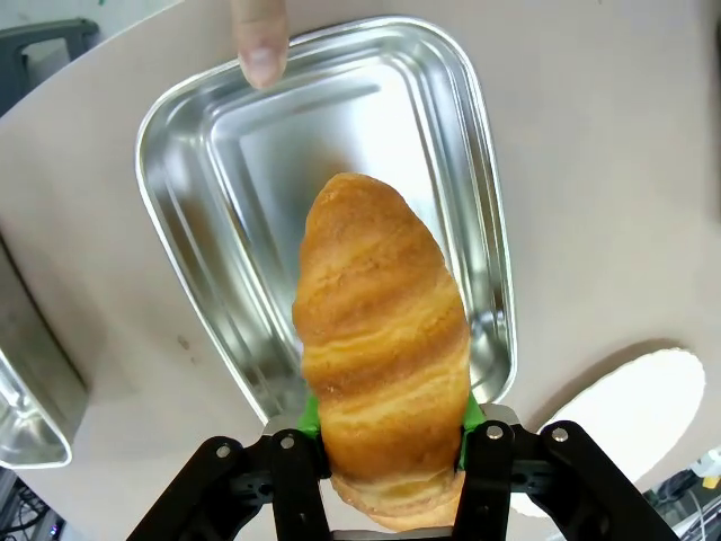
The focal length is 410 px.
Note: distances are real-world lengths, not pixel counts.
Let me check the distance from the spot at column 309, row 353 to the spot at column 586, row 381. Answer: Looks like 0.257 m.
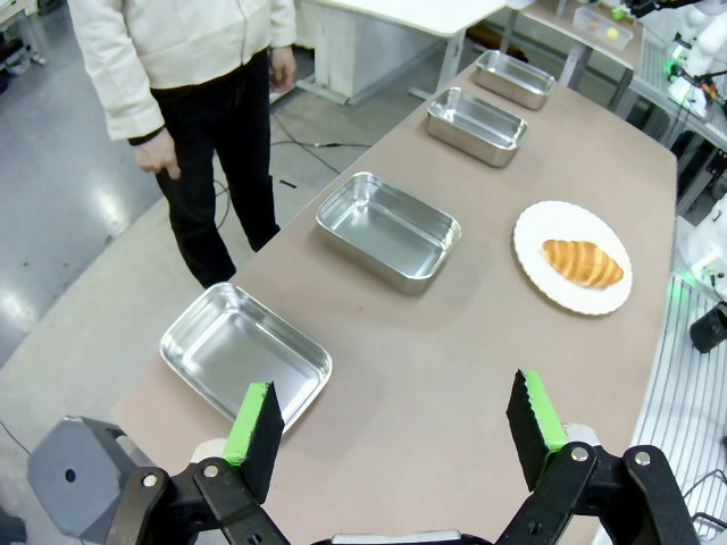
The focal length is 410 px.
Let me check the distance from the spot at column 459, row 434 to the spot at column 109, row 25. Answer: Looks like 0.803 m.
